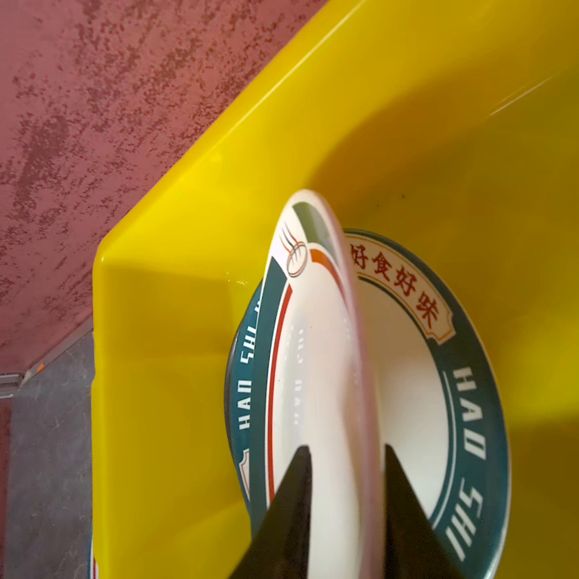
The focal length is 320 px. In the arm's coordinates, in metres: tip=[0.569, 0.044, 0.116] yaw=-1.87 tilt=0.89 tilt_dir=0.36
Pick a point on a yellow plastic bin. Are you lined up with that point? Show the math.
Yellow plastic bin: at (571, 145)
Where the gripper would land if lowered straight down: (414, 428)
Error right in the image ≈ 0.068 m
Error up in the image ≈ 0.115 m
Image right, in the arm's axes = (cos(yaw), sin(yaw)) = (cos(-1.87), sin(-1.87)) = (-0.295, -0.956)
Image up, in the arm's axes = (-sin(yaw), cos(yaw)) = (0.956, -0.295)
Move = error right × image right + error up × image up = 0.068 × (-0.295, -0.956) + 0.115 × (0.956, -0.295) = (0.090, -0.099) m
New position = tip + move = (0.569, 0.044) + (0.090, -0.099) = (0.659, -0.055) m
Length of the move = √(0.090² + (-0.099)²) = 0.134 m
Lined up (within 0.02 m)? 0.134 ≥ 0.02, so no
